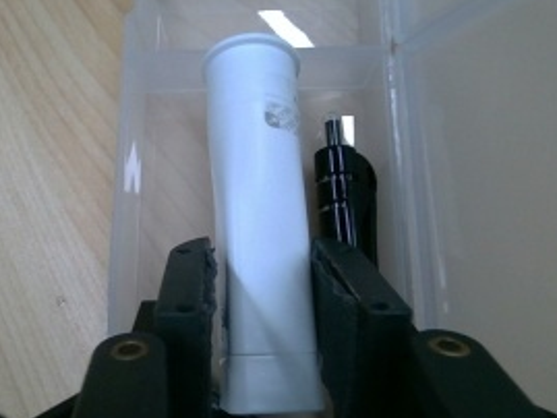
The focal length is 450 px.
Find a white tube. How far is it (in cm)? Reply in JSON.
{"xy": [270, 383], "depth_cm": 7.8}
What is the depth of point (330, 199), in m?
0.120
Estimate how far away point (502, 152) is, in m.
0.131
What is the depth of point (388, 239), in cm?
12.7
